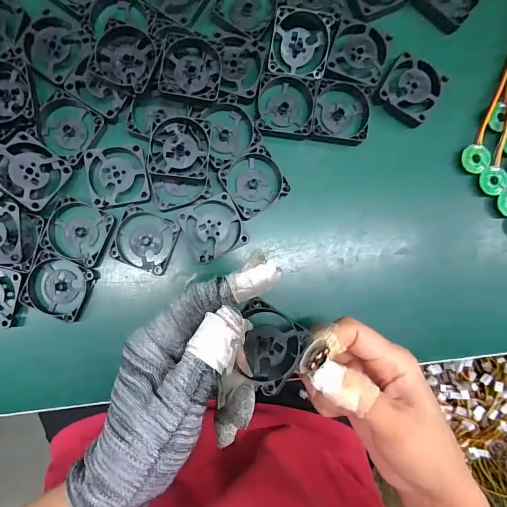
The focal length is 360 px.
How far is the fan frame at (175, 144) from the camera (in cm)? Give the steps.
Endpoints: (178, 117), (178, 177)
Actual span ≈ 4.1 cm
Span in pixels = 177 - 117 = 60 px
Distance = focal length · actual span / span in pixels = 360 · 4.1 / 60 = 24.6 cm
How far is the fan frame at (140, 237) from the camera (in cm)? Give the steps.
Endpoints: (116, 230), (173, 251)
Actual span ≈ 4.3 cm
Span in pixels = √((173 - 116)² + (251 - 230)²) = 61 px
Distance = focal length · actual span / span in pixels = 360 · 4.3 / 61 = 25.4 cm
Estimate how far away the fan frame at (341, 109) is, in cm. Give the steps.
Endpoints: (341, 81), (341, 143)
Actual span ≈ 4.5 cm
Span in pixels = 143 - 81 = 62 px
Distance = focal length · actual span / span in pixels = 360 · 4.5 / 62 = 26.1 cm
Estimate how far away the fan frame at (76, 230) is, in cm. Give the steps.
Endpoints: (50, 217), (106, 243)
Actual span ≈ 4.3 cm
Span in pixels = √((106 - 50)² + (243 - 217)²) = 62 px
Distance = focal length · actual span / span in pixels = 360 · 4.3 / 62 = 25.0 cm
